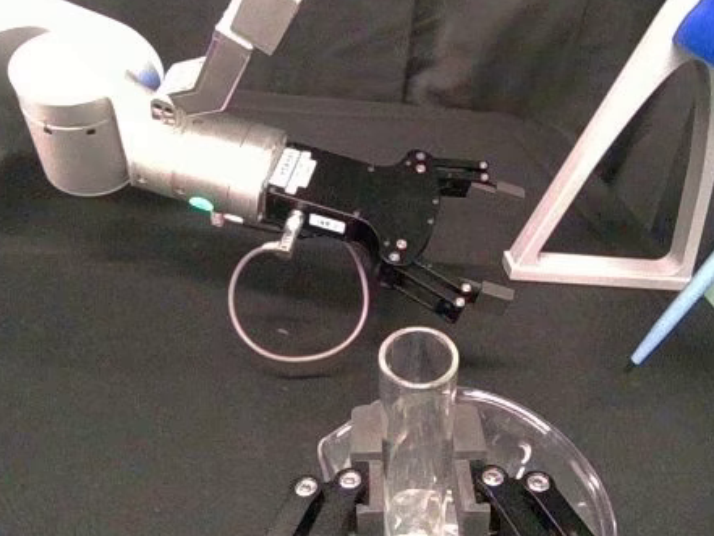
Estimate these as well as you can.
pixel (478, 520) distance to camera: 14.0 cm.
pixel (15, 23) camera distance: 36.5 cm.
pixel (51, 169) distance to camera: 37.4 cm.
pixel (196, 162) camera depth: 35.2 cm.
